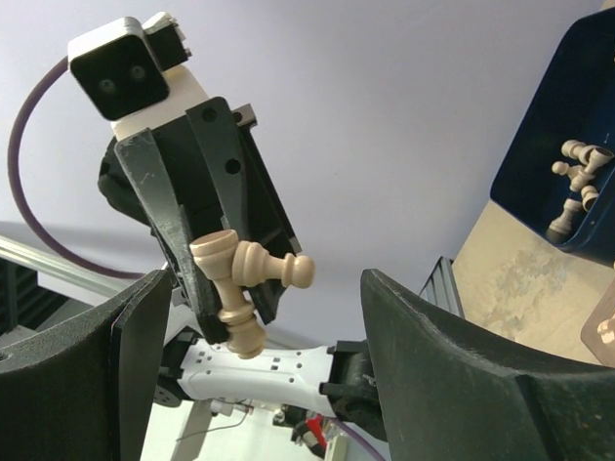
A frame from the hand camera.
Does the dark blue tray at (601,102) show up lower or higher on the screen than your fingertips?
higher
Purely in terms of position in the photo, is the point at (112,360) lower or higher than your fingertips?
lower
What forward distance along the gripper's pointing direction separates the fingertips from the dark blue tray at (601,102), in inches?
about 10.7 inches
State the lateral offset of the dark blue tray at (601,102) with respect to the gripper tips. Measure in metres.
right: 0.324 metres
